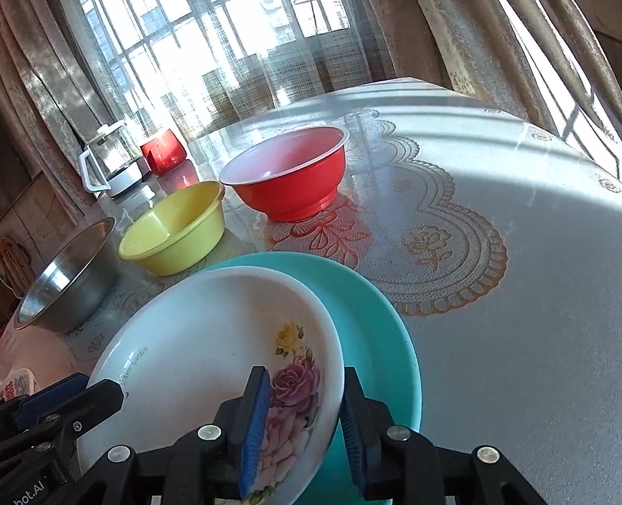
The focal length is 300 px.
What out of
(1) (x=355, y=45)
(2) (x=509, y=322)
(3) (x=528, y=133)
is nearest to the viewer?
(2) (x=509, y=322)

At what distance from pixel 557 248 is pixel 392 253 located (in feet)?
0.385

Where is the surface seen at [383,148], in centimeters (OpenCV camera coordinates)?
(8.4, -12.3, 33.3)

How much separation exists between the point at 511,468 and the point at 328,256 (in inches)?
6.80

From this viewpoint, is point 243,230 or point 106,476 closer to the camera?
point 106,476

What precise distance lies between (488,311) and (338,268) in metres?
0.087

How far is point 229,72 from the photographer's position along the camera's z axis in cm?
93.0

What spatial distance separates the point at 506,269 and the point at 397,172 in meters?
0.156

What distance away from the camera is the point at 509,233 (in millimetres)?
176

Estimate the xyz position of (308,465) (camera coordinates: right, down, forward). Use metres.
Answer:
(0.000, 0.067, 0.078)

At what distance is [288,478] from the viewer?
0.251 feet

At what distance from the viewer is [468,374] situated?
0.381 ft

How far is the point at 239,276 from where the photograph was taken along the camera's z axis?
0.540ft

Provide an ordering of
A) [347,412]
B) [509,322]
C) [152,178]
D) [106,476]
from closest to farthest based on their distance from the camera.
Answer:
1. [106,476]
2. [347,412]
3. [509,322]
4. [152,178]

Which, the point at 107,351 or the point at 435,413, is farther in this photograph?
the point at 107,351

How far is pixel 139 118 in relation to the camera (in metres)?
0.964

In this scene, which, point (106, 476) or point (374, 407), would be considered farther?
point (374, 407)

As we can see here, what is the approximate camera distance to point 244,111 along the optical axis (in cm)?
102.2

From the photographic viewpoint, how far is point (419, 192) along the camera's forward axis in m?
0.242

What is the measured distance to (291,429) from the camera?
11.0cm

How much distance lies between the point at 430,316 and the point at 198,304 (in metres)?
0.133

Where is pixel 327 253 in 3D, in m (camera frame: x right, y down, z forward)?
(0.012, 0.000, 0.212)

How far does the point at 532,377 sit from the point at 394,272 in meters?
0.101
